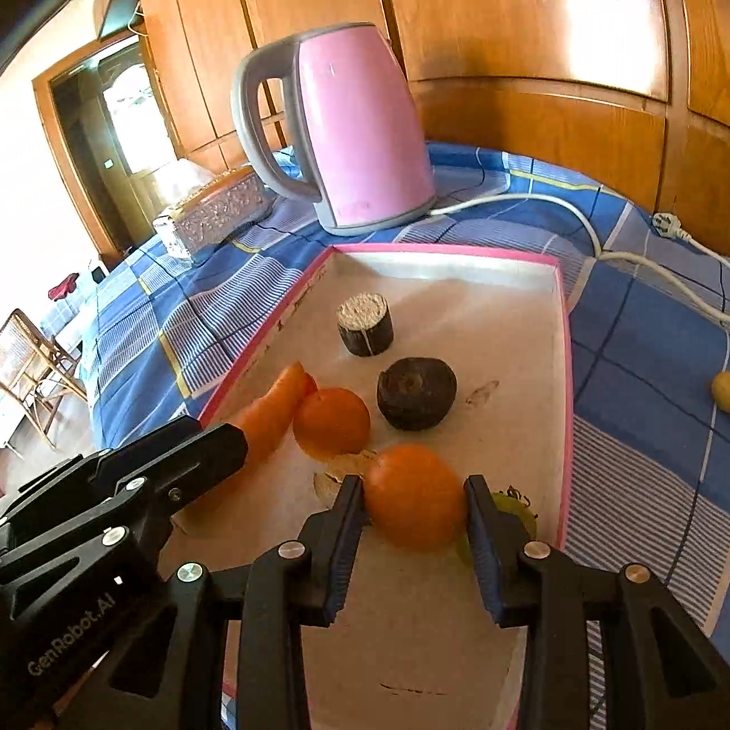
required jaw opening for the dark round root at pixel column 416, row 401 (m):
0.041
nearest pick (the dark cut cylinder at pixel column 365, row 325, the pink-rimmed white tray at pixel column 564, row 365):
pink-rimmed white tray
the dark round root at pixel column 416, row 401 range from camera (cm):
17.0
